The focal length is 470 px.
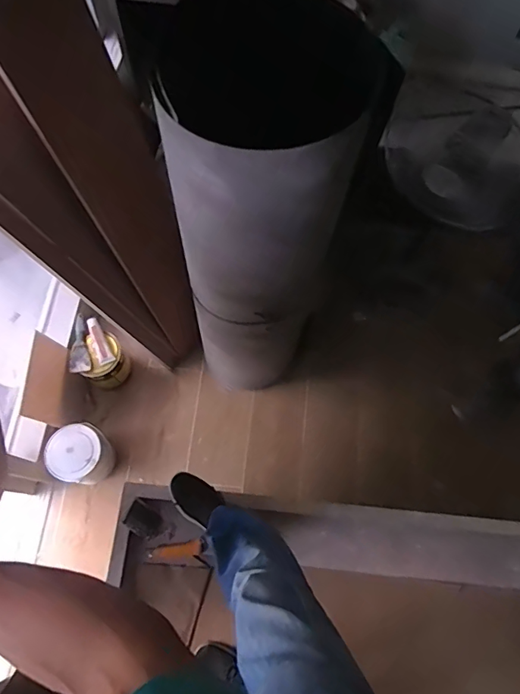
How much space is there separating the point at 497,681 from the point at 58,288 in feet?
5.995

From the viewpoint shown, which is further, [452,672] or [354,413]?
[354,413]

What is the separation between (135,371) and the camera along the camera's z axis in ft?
5.825

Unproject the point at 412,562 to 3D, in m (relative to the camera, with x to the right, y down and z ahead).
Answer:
(0.387, 0.550, 1.202)

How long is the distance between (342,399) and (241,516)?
0.888m

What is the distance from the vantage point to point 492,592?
3.929 feet

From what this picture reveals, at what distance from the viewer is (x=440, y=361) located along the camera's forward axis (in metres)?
1.823

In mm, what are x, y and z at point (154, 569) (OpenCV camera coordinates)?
(-274, 582, 1232)

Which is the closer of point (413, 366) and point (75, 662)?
point (75, 662)

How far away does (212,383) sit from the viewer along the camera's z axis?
1781 mm

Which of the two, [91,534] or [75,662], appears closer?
[75,662]

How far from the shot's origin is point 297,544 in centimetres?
119.5

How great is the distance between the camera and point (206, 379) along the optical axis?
1.807 metres

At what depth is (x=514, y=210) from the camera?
3.881 ft

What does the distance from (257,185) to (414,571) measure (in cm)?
102.1

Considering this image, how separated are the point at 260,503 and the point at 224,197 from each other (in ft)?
2.650

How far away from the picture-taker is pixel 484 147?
3.709 ft

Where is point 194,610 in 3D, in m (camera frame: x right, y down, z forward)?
(-0.167, 0.670, 1.198)

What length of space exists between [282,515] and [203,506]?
21.1 centimetres

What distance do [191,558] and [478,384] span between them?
1.220 metres

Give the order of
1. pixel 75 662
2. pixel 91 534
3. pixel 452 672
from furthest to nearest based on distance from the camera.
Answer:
pixel 91 534, pixel 452 672, pixel 75 662

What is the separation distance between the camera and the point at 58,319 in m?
1.829

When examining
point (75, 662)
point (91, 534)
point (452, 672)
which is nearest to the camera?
point (75, 662)
